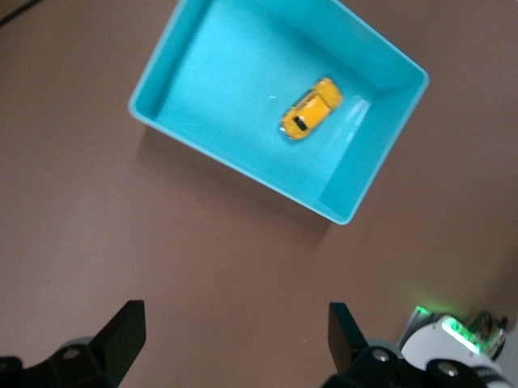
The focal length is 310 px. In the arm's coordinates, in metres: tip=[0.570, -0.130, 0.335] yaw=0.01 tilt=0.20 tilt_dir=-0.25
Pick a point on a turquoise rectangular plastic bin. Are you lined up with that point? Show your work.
Turquoise rectangular plastic bin: pixel (232, 62)
Where the gripper would land: (209, 198)
Offset right in the image ≈ 0.043 m
Offset up in the image ≈ 0.204 m
Image right, in the arm's axes = (cos(yaw), sin(yaw)) = (cos(0.01), sin(0.01)) = (1.000, 0.010)
Image up, in the arm's axes = (-sin(yaw), cos(yaw)) = (-0.010, 1.000)
Move = offset right · image right + offset up · image up = 0.043 · (1.000, 0.010) + 0.204 · (-0.010, 1.000) = (0.041, 0.204) m
Goal = tip + move = (0.570, -0.130) + (0.041, 0.204) = (0.611, 0.074) m
Length of the move = √(0.041² + 0.204²) = 0.208 m
Lined up (within 0.02 m)? 0.208 ≥ 0.02, so no
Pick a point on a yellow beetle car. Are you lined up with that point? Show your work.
Yellow beetle car: pixel (324, 97)
Where the gripper would land: (209, 198)
Offset right in the image ≈ 0.183 m
Offset up in the image ≈ 0.153 m
Image right, in the arm's axes = (cos(yaw), sin(yaw)) = (cos(0.01), sin(0.01)) = (1.000, 0.010)
Image up, in the arm's axes = (-sin(yaw), cos(yaw)) = (-0.010, 1.000)
Move = offset right · image right + offset up · image up = 0.183 · (1.000, 0.010) + 0.153 · (-0.010, 1.000) = (0.181, 0.155) m
Goal = tip + move = (0.570, -0.130) + (0.181, 0.155) = (0.751, 0.025) m
Length of the move = √(0.181² + 0.155²) = 0.238 m
Lined up (within 0.02 m)? 0.238 ≥ 0.02, so no
